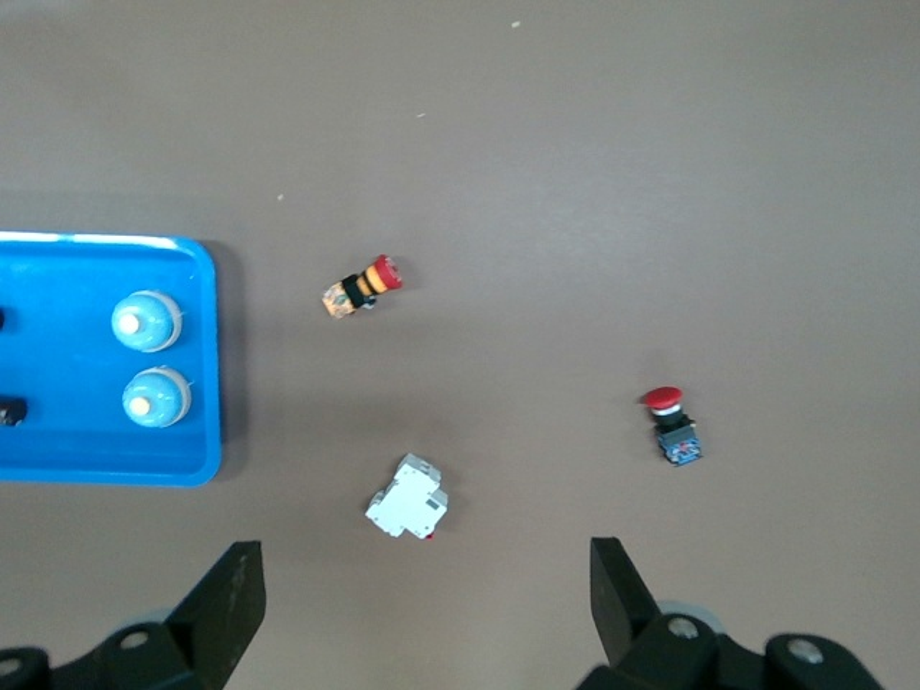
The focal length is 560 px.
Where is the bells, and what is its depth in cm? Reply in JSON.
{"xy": [144, 322], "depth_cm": 55.7}
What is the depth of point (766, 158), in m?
0.563
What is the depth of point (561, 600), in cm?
64.1
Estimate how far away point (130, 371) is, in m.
0.604
